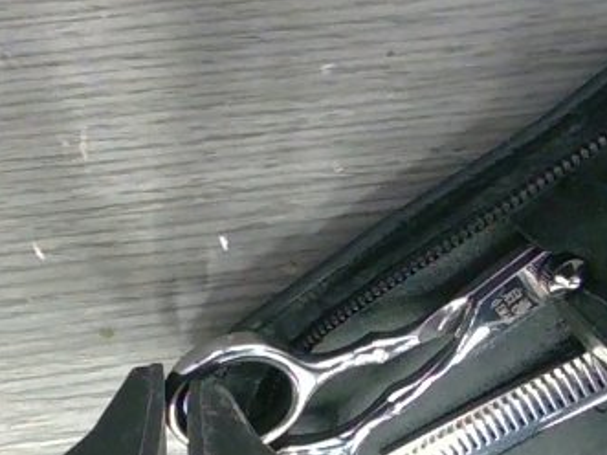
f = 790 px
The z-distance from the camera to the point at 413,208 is 0.15 meters.
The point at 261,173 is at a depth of 0.15 meters.
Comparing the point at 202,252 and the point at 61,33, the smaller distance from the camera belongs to the point at 61,33.
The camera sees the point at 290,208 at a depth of 0.15 meters.
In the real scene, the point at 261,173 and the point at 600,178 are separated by 0.06 meters, point to point.
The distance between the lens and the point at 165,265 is 0.15 meters.
